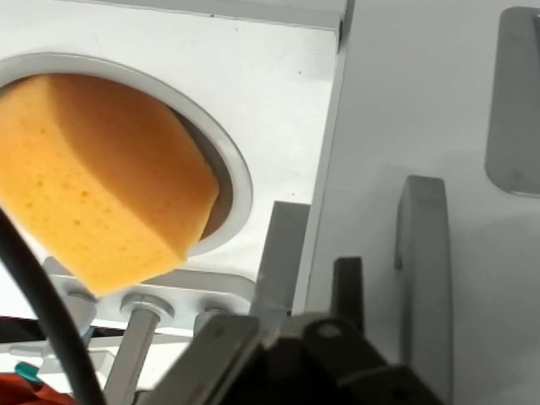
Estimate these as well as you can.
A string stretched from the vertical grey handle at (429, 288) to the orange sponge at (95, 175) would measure 20 cm.
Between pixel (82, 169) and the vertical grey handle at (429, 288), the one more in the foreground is the vertical grey handle at (429, 288).
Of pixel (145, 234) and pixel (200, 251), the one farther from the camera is pixel (200, 251).
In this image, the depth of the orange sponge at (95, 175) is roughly 31 cm.
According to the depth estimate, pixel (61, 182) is 32 cm from the camera.
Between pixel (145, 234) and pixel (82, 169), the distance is 4 cm.
